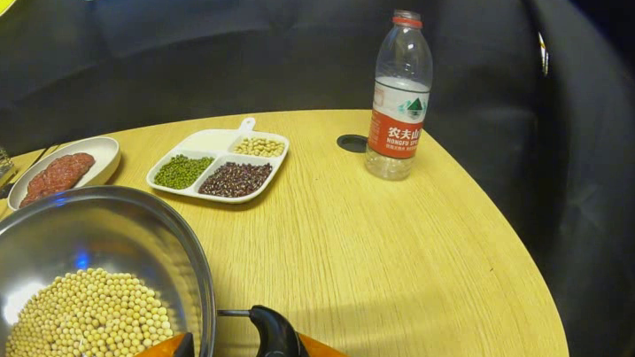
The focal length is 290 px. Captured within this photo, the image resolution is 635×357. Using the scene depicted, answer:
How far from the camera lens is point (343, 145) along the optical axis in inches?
16.43

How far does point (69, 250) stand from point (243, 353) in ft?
0.61

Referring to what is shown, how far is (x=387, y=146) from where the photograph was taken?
318 millimetres

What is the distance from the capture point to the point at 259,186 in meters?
0.30

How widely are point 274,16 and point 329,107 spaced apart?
0.23 m

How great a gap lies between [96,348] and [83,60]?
0.59 m

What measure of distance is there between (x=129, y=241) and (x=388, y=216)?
0.799 ft

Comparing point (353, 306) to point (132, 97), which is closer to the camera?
point (353, 306)

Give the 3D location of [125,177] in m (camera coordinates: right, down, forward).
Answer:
(-0.271, -0.010, 0.340)

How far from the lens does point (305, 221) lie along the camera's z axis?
0.28 metres

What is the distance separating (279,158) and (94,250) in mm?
238

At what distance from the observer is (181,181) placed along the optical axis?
1.029 ft

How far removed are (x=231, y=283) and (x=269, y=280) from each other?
32mm

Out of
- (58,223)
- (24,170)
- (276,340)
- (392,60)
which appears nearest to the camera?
(276,340)

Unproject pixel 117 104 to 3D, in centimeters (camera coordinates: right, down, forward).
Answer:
(-39.1, -19.5, 46.2)

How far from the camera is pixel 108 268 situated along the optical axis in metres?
0.18

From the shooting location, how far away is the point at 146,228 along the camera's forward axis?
0.17 metres

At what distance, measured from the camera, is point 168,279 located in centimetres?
16.6

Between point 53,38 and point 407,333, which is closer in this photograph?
point 407,333

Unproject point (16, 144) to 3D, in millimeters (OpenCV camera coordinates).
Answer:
(-754, -152, 422)

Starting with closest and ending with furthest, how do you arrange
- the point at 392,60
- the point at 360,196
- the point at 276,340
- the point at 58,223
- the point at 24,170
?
the point at 276,340, the point at 58,223, the point at 392,60, the point at 360,196, the point at 24,170

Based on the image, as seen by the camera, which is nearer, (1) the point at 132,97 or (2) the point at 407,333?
(2) the point at 407,333

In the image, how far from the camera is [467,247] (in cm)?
25.3
